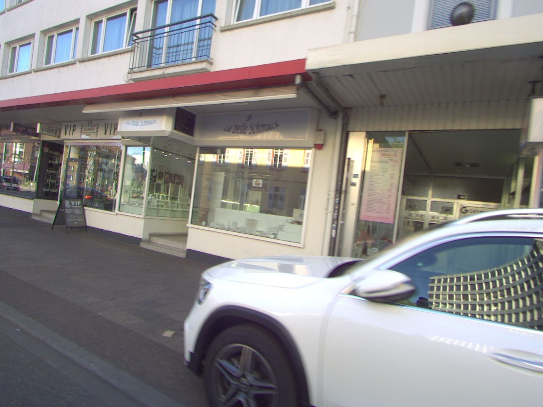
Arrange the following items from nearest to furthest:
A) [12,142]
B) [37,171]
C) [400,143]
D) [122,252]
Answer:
[400,143] < [122,252] < [12,142] < [37,171]

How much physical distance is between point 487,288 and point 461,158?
5.19 meters

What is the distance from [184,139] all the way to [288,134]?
8.22ft

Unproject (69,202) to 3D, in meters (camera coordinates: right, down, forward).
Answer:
(-6.06, -0.03, 9.84)

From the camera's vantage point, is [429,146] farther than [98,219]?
No

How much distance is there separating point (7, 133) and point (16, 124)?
7.97ft

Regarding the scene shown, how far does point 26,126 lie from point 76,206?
3.98 metres

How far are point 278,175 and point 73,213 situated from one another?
637cm

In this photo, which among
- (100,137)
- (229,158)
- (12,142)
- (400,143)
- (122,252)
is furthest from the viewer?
(12,142)

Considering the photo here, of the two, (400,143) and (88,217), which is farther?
(88,217)

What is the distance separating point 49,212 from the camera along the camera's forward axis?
1231cm

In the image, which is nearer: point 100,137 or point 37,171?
point 100,137

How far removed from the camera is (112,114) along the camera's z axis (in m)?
7.68

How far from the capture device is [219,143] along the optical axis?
7.52 metres

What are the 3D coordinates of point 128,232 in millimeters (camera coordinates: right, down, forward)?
(-3982, 767, 9162)

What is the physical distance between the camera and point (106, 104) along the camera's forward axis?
7861 mm

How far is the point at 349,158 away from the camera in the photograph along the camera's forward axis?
20.4 ft

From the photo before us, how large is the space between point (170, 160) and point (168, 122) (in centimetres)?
377

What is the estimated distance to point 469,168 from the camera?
308 inches

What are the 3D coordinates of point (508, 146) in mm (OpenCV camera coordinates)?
(4123, -949, 5987)

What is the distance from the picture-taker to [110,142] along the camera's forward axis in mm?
9800

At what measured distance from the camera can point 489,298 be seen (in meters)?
2.87

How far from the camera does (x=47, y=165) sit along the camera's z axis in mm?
13616
